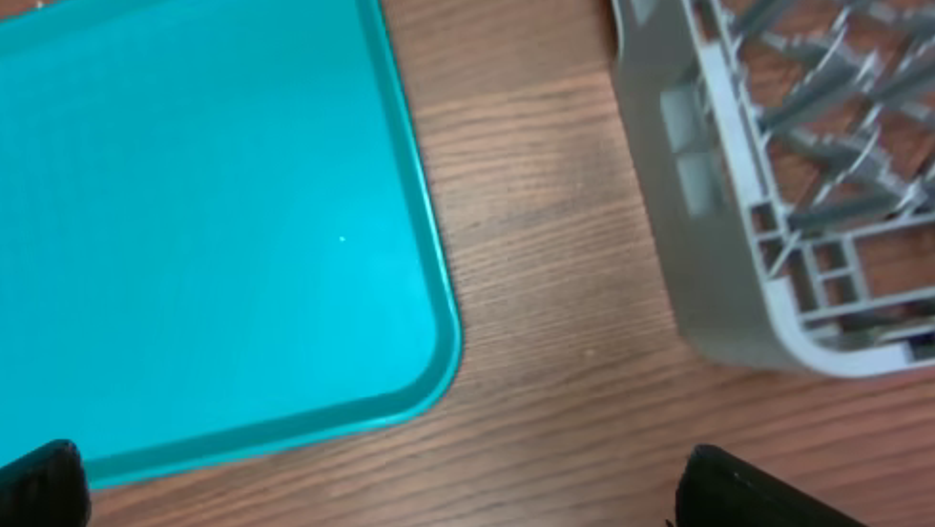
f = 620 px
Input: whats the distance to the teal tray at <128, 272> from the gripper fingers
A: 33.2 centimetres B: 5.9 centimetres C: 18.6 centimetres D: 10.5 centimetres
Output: A
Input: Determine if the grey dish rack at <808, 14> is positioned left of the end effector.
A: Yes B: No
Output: B
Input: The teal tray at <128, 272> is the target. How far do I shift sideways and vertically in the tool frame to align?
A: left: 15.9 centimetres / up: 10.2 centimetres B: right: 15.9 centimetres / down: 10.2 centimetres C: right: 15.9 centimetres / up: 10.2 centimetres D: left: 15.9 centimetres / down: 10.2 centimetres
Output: D
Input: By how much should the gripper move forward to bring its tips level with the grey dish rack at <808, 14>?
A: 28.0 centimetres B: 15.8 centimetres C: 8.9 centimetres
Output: A
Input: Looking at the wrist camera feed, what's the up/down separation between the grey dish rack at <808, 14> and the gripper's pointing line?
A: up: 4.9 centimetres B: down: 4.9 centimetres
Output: A
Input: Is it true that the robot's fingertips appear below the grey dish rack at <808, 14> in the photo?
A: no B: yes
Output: B
